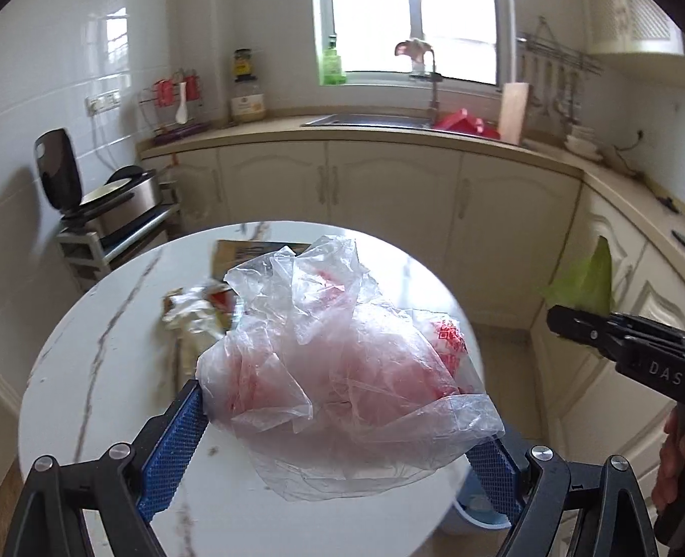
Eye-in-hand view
1. Am I right that the point at 241,524 is closer to the camera than the point at 299,306, or not? Yes or no?
no
2. Find the distance between the rice cooker at 117,201 and the camera.
855 millimetres
3. Compared to the point at 433,448, how much farther from the lens is the point at 78,433?
146 millimetres
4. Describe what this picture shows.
A gripper holds a crumpled translucent plastic bag with something pinkish inside over a white table in a kitchen, while another gripper at the right holds something green.
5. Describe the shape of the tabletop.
The tabletop is round.
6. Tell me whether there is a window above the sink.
Yes, there is.
7. What's the z-distance of the round white marble table at 92,362 from the camera?
312 millimetres
